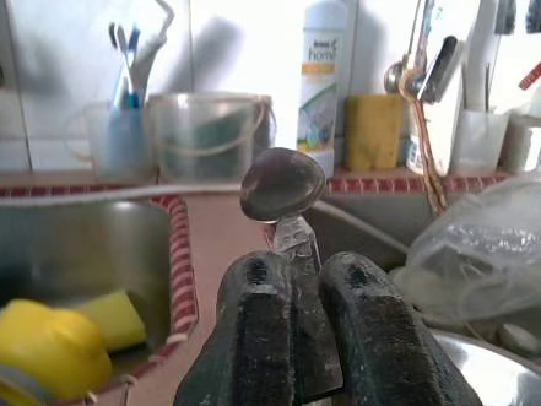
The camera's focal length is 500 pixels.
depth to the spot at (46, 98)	55.4 centimetres
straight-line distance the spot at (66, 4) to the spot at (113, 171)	17.9 centimetres
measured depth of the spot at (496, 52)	63.2 centimetres
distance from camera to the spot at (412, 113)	60.6 centimetres
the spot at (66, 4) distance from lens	52.7 centimetres
